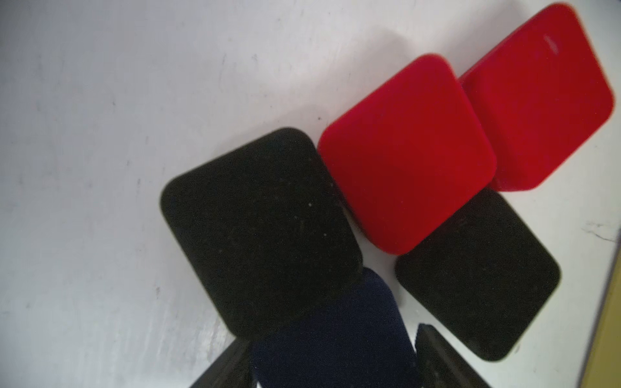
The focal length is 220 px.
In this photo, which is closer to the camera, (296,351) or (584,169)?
(296,351)

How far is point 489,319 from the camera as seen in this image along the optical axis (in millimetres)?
99

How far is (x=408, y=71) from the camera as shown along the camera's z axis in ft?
0.263

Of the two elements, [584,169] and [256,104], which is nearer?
[256,104]

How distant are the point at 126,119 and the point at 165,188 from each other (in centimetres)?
4.3

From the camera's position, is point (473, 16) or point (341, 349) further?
point (473, 16)

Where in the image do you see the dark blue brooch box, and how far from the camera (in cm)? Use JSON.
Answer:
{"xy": [336, 311], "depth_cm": 7.8}

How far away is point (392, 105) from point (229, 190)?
2.52 inches

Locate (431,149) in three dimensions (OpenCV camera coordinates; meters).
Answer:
(0.040, -0.020, 0.082)

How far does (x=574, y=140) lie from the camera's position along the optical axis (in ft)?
0.309

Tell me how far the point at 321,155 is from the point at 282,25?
6.2cm

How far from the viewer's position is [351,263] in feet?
0.253

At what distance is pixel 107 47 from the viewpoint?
0.086m

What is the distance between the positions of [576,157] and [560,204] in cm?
2.7

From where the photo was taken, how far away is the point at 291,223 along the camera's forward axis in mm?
74

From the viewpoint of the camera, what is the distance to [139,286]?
0.306ft

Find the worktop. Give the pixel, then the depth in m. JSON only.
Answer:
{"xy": [100, 134], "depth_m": 0.087}

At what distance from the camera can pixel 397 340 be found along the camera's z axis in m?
0.078

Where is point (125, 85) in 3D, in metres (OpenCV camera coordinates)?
(-0.081, -0.046, 0.087)
